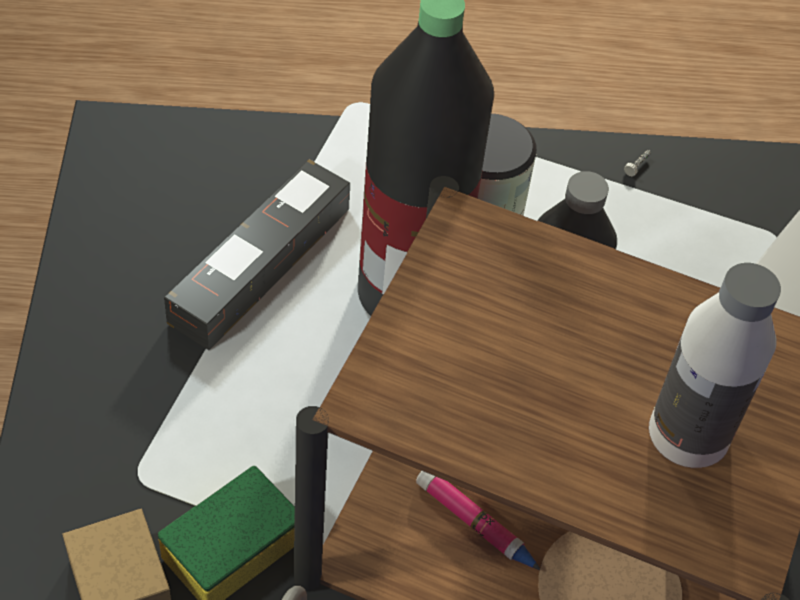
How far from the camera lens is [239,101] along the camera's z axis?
2.451 meters

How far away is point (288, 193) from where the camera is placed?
3.921 feet

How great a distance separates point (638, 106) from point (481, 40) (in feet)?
1.029

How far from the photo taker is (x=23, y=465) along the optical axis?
1.064 metres

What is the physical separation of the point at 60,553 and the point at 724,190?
663mm

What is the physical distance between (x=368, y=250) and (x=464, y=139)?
15.8 cm

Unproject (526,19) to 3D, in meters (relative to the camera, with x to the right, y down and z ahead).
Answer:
(0.235, -0.522, 2.629)

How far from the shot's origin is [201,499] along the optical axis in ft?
3.460

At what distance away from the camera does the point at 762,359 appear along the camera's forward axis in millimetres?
770

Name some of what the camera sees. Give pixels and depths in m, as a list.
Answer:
- marker (476, 518): 1.035 m

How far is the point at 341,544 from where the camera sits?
103.1 centimetres

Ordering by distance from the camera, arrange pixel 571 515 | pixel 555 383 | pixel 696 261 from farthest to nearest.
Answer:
pixel 696 261 → pixel 555 383 → pixel 571 515

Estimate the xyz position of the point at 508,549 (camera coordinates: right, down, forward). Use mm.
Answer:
(79, 181, 1023)

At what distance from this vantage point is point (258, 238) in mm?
1163

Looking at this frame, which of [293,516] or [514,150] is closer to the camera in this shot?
[293,516]

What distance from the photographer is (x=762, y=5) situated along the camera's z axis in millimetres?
2698

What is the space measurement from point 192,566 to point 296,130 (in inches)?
18.27

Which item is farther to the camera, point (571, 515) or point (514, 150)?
point (514, 150)
